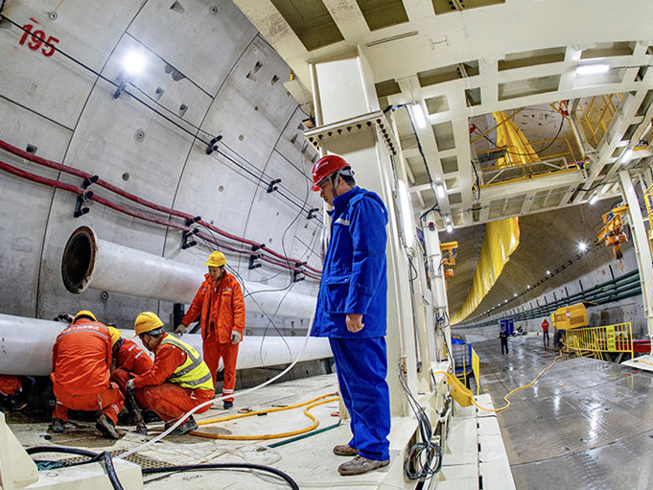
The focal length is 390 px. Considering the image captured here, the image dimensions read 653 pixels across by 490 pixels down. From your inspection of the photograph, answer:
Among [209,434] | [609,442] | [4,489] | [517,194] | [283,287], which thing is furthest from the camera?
[517,194]

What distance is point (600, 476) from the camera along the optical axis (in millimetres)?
3027

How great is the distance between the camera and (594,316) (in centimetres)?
1437

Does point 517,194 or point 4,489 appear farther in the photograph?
point 517,194

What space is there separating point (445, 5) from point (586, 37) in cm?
199

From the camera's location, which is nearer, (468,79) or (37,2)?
(37,2)

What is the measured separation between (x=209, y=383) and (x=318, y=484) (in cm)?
193

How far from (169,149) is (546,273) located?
1900cm

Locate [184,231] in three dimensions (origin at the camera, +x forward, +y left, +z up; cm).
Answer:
(547, 198, 19)

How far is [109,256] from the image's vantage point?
12.5 ft

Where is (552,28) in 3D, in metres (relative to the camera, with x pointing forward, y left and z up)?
(4.29, -2.52, 2.41)

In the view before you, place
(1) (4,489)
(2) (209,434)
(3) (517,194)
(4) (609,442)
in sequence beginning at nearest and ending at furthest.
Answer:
1. (1) (4,489)
2. (2) (209,434)
3. (4) (609,442)
4. (3) (517,194)

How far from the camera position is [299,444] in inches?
107

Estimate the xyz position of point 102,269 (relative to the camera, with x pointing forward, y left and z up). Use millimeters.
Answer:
(3748, 2141, -238)

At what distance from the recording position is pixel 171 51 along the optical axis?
4606 millimetres

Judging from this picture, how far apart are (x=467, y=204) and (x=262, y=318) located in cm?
591

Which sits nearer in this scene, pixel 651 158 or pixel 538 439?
pixel 538 439

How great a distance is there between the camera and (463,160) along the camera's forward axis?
7369mm

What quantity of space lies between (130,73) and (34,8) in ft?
3.18

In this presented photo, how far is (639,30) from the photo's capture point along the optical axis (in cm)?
461

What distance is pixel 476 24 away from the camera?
159 inches

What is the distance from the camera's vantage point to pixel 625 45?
5.34 meters

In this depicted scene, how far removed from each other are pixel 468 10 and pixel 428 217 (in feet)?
19.7
